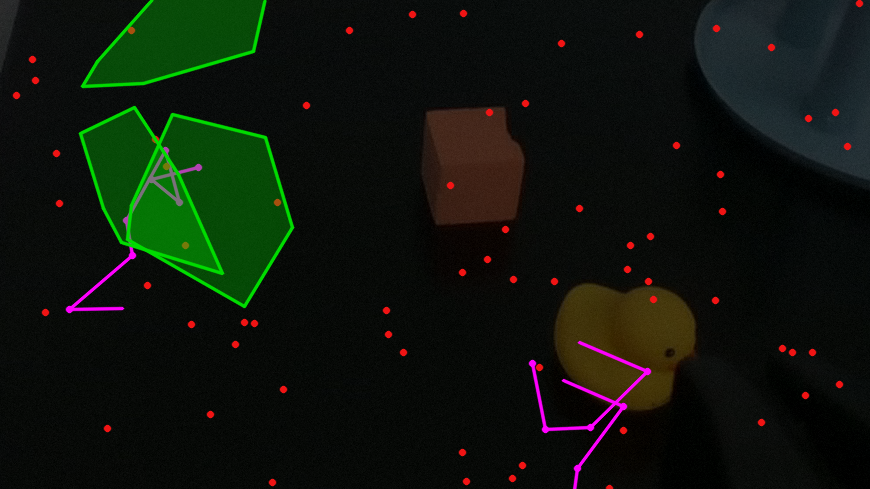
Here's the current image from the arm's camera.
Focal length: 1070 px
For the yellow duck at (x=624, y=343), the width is 5.2 cm.
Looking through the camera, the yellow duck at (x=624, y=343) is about 40.9 cm away.
